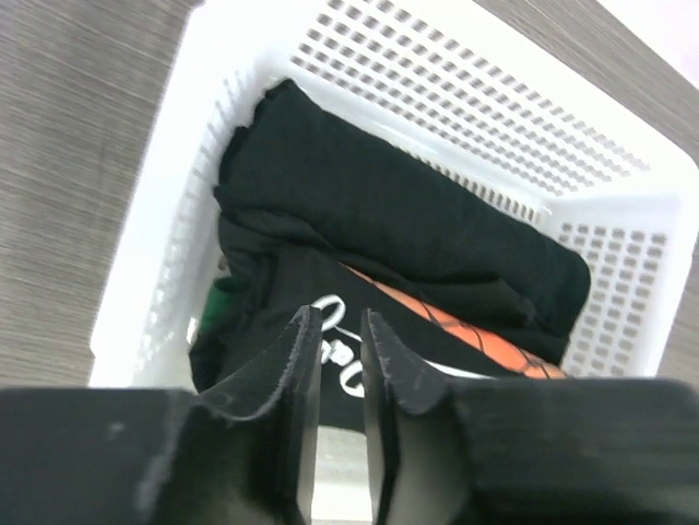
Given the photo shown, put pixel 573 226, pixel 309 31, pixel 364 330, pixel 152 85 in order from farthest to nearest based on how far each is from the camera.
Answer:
1. pixel 573 226
2. pixel 152 85
3. pixel 309 31
4. pixel 364 330

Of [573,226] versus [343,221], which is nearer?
[343,221]

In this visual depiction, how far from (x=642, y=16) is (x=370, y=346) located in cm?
44.6

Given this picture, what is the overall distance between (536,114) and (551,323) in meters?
0.150

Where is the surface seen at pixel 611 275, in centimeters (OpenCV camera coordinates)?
(20.1, 0.8, 32.8)

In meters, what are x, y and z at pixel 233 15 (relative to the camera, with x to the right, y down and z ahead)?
(-0.045, -0.096, 0.164)

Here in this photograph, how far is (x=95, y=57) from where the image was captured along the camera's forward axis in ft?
0.778

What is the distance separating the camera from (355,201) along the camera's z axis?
0.779 ft

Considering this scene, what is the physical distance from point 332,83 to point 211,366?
179 mm

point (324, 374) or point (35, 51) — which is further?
point (35, 51)

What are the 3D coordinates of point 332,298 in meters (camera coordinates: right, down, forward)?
(-0.009, 0.016, 0.204)

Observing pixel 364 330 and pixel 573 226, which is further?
pixel 573 226

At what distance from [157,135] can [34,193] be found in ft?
0.422

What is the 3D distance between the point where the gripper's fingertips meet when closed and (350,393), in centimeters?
7.2

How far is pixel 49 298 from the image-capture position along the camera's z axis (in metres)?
0.244

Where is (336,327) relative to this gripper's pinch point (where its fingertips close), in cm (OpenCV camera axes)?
(-0.3, 1.2, 5.6)

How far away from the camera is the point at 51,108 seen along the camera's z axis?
233 mm

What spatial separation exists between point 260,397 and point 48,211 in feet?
0.762

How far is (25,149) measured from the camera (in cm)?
23.1

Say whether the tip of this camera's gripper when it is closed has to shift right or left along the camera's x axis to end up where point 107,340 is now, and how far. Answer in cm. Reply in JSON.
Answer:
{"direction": "left", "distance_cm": 8.9}

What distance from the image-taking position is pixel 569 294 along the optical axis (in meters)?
0.318

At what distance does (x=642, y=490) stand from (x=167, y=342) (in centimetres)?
24.1

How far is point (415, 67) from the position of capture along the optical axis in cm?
23.7

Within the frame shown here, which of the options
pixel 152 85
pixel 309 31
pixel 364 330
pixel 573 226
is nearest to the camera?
pixel 364 330

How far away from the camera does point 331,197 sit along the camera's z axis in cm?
23.2

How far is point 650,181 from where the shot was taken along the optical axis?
0.994 feet

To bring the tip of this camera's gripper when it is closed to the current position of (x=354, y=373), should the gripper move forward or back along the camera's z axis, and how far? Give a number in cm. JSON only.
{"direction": "forward", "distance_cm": 5.6}
